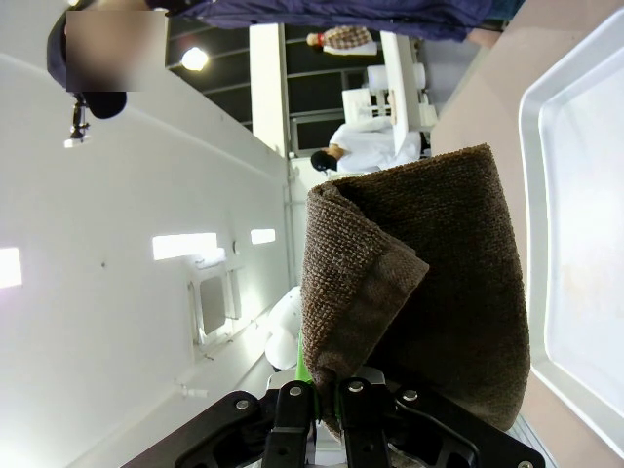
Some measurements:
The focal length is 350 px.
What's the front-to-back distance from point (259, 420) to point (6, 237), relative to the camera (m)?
1.15 metres.
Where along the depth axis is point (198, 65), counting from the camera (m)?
4.77 metres.
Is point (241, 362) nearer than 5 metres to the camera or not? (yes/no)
Yes.
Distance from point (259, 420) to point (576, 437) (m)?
0.41 metres.
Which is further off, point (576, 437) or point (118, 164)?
Point (118, 164).
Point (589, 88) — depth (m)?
0.25 metres.
